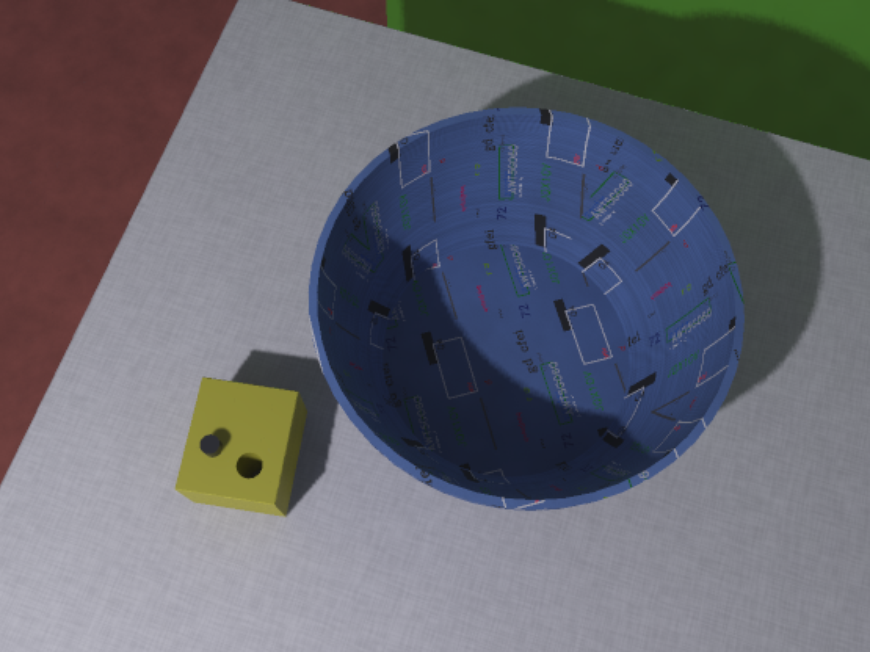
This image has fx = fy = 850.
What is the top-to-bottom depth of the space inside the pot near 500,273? 92mm.
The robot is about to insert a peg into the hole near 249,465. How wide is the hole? 14mm.
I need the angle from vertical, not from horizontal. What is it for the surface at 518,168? 17°.
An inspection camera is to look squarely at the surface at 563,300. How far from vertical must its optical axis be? 0°.
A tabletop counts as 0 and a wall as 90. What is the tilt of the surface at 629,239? 70°.
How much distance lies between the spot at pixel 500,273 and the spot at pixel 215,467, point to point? 207mm.
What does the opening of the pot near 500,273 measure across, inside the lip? 204mm.
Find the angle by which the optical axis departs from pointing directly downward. 22°.
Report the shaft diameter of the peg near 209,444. 10mm.
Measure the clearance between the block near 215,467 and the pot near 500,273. 27mm.
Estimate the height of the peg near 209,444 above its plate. 8mm.
